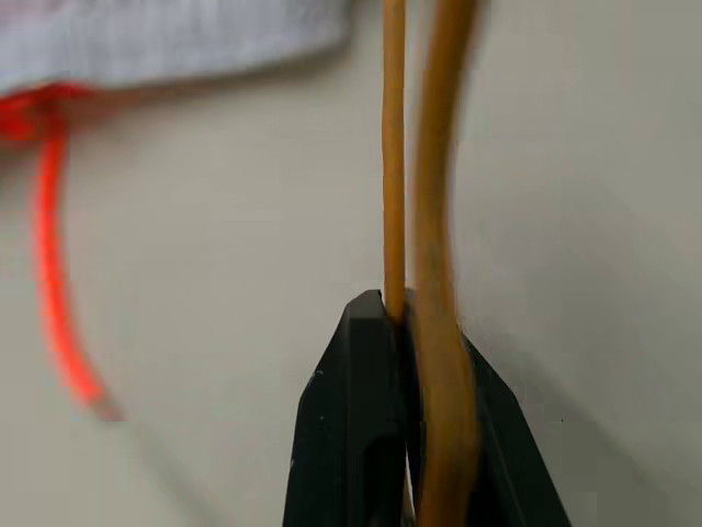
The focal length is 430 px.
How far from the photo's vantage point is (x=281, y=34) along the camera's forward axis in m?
0.15

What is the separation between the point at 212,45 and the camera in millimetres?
153

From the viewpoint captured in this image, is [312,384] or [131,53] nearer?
[312,384]

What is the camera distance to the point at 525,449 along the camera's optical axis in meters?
0.06

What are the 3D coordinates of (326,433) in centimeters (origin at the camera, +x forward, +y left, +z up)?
(6.1, 0.3, -2.4)

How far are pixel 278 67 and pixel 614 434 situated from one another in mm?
153

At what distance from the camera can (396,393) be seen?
0.06 metres

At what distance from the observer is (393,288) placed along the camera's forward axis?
0.08 metres

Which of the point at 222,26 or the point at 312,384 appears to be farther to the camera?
the point at 222,26

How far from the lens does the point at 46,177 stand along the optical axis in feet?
0.53

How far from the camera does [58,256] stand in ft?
0.51

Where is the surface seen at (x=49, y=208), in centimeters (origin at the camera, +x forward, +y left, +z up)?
(15.9, 11.1, 2.1)

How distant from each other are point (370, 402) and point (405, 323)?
1.8 cm

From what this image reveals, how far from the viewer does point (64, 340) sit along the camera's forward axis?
0.15 meters

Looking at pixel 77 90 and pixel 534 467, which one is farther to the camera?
pixel 77 90

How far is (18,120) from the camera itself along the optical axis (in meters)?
0.16

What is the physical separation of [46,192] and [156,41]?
70 millimetres

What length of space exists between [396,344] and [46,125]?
165 mm

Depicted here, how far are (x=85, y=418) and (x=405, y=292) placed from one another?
0.419 ft

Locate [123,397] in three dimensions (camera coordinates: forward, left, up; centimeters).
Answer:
(14.4, 7.5, -4.5)

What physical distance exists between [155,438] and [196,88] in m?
0.12
